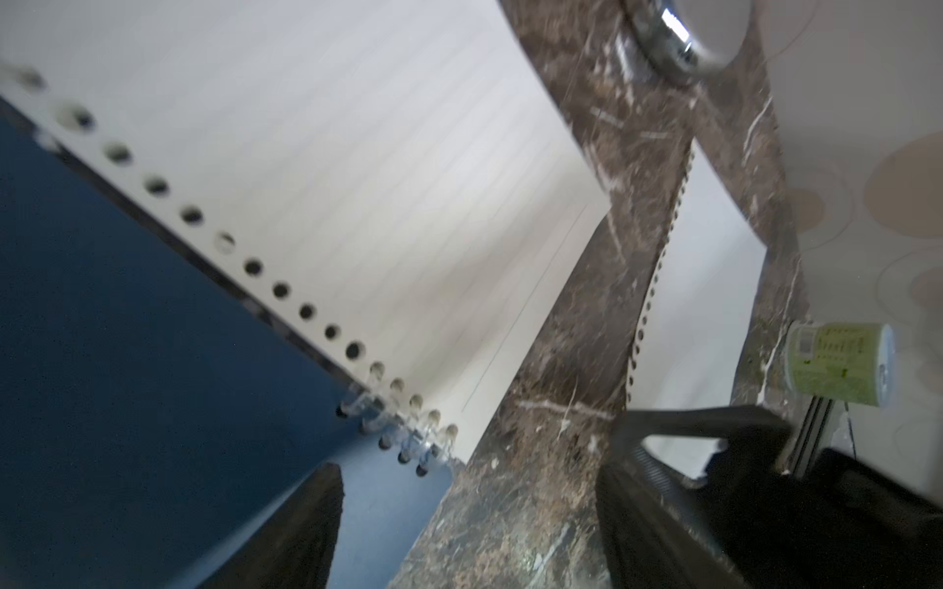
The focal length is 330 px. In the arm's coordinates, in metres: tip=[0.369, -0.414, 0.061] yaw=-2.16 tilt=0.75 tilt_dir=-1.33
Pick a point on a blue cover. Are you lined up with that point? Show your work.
Blue cover: at (152, 357)
Going straight down, the gripper lands at: (414, 437)
Gap right in the picture ≈ -0.077 m
Gap up in the picture ≈ 0.034 m
Picture right, in the arm's axes = (cos(yaw), sin(yaw)) = (cos(-2.16), sin(-2.16)) = (-0.556, -0.831)
Picture up, in the arm's axes = (-sin(yaw), cos(yaw)) = (0.831, -0.556)
Move = gap right × picture right + gap up × picture up = -0.077 × (-0.556, -0.831) + 0.034 × (0.831, -0.556) = (0.071, 0.045) m
Goal = tip + move = (0.369, -0.414) + (0.071, 0.045) = (0.440, -0.369) m
Length of the move = √(0.071² + 0.045²) = 0.084 m
Lined up (within 0.02 m)? 0.084 ≥ 0.02, so no
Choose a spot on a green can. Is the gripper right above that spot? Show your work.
Green can: at (837, 364)
Going straight down, the gripper lands at: (414, 437)
Gap right in the picture ≈ 0.409 m
Gap up in the picture ≈ -0.001 m
Picture right, in the arm's axes = (cos(yaw), sin(yaw)) = (cos(-2.16), sin(-2.16)) = (-0.556, -0.831)
Picture up, in the arm's axes = (-sin(yaw), cos(yaw)) = (0.831, -0.556)
Move = gap right × picture right + gap up × picture up = 0.409 × (-0.556, -0.831) + (-0.001) × (0.831, -0.556) = (-0.228, -0.339) m
Goal = tip + move = (0.369, -0.414) + (-0.228, -0.339) = (0.141, -0.753) m
Length of the move = √((-0.228)² + (-0.339)²) = 0.409 m
Lined up (within 0.02 m)? 0.409 ≥ 0.02, so no
